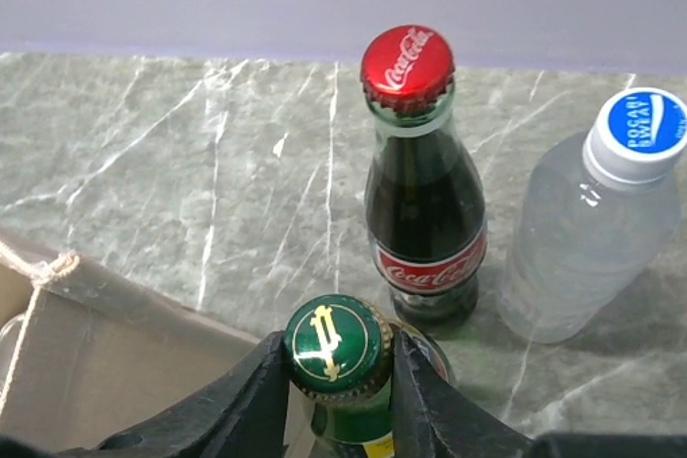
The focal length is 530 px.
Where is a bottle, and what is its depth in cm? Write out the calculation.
Position in the image: (600, 210)
Edge pixels: (540, 159), (646, 265)
Size in pixels = √((646 − 540)² + (265 − 159)²) = 150 px
True size ≈ 6.2 cm
Depth = focal length × true size ÷ size in pixels = 530 × 6.2 ÷ 150 = 21.9 cm
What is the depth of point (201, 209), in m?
0.439
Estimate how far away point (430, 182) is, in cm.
19.7
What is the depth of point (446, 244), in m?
0.229
